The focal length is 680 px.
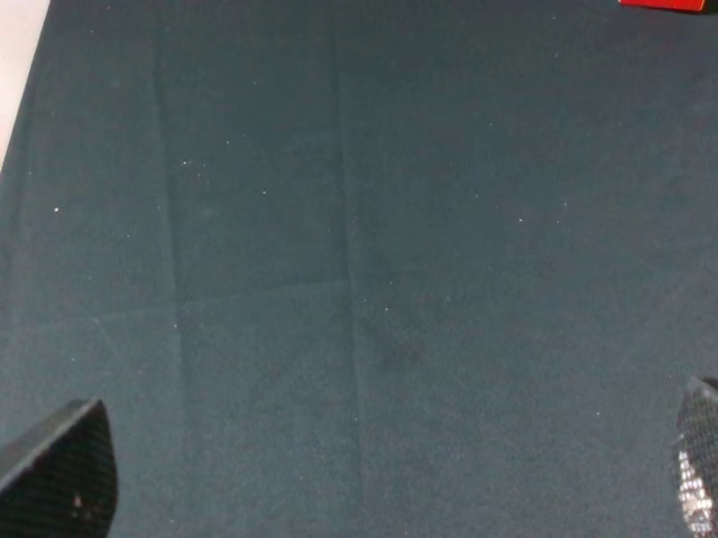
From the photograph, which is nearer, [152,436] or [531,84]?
[152,436]

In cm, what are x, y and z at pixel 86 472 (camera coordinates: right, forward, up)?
(-4.0, 9.8, -2.9)

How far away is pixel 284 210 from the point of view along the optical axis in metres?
0.411

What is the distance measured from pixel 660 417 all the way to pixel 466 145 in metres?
0.193

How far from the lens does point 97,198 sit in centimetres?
42.2

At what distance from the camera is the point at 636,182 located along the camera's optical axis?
40.3 centimetres

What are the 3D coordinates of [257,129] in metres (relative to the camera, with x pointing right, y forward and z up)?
(-0.070, 0.443, 0.094)

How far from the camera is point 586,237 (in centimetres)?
38.8

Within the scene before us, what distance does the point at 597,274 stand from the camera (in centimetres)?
37.7

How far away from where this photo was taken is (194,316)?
37.9 cm

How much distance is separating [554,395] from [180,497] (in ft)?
0.628

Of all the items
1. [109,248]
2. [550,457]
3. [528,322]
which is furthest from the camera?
[109,248]

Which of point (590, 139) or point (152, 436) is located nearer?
point (152, 436)

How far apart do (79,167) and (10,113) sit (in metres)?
0.074

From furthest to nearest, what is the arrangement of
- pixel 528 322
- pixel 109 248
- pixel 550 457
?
pixel 109 248
pixel 528 322
pixel 550 457

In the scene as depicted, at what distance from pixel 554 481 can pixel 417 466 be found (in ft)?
0.213

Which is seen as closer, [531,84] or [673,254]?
[673,254]

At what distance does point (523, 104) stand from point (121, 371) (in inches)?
11.38

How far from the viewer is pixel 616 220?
392 mm

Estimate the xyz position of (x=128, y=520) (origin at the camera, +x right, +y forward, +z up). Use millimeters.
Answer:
(-113, 327, -118)

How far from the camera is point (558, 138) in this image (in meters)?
0.421

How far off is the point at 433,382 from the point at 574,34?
263 millimetres

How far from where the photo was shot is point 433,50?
46.3 centimetres
